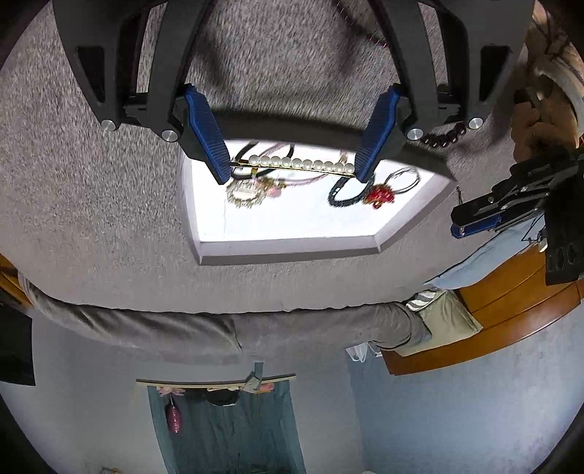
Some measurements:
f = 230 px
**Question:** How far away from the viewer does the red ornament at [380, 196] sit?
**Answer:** 26.0 centimeters

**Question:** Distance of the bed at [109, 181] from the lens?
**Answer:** 15.8 centimeters

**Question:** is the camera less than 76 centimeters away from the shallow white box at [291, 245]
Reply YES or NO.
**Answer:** YES

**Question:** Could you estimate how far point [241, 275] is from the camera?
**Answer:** 41.5 centimeters

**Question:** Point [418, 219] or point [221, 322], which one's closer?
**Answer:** point [418, 219]

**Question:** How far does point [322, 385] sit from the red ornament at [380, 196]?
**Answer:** 245.8 centimeters

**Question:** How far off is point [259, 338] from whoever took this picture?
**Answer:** 70.6 centimeters

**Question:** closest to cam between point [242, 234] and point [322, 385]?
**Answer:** point [242, 234]

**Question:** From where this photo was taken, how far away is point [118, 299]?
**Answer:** 41.9 centimeters

